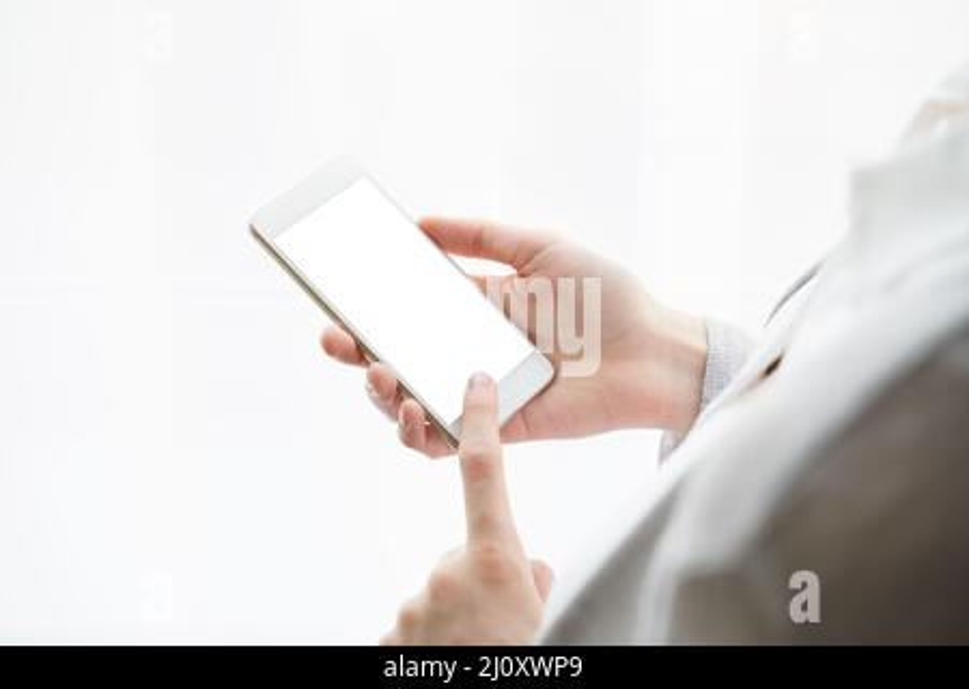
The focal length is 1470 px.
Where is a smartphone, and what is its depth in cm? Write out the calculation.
Pixel: (399, 293)
Opposite edges: (287, 192), (522, 405)
Size in the image = √((522 - 287)² + (405 - 192)²) = 317 px
True size ≈ 13.7 cm
Depth = focal length × true size / size in the image = 1470 × 13.7 / 317 = 63.5 cm
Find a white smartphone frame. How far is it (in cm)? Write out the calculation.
Pixel: (317, 199)
Opposite edges: (283, 194), (517, 410)
Size in the image = √((517 - 283)² + (410 - 194)²) = 318 px
True size ≈ 13.7 cm
Depth = focal length × true size / size in the image = 1470 × 13.7 / 318 = 63.3 cm
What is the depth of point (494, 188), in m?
0.825
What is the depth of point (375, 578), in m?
0.794
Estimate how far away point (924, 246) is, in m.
0.385
